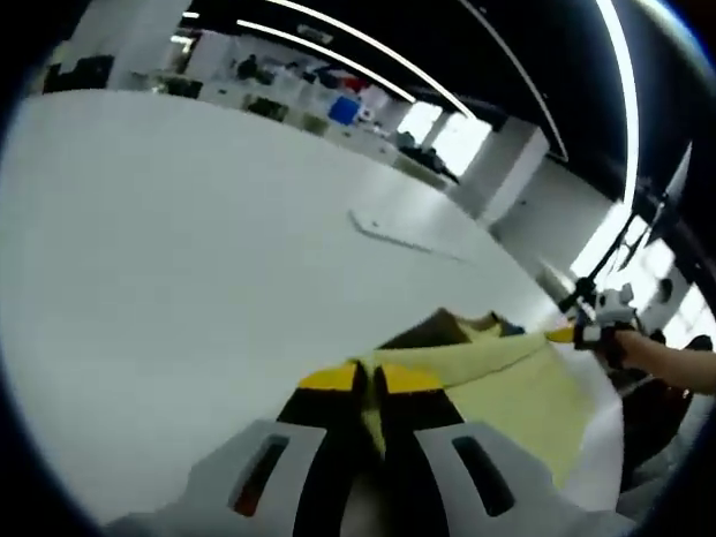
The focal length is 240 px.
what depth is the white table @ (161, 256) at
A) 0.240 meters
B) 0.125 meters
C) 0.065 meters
B
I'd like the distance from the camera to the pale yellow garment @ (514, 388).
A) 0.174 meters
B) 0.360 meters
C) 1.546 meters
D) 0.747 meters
A
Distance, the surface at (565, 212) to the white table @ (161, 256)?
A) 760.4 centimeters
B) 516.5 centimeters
B
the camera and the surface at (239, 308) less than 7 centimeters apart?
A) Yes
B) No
B
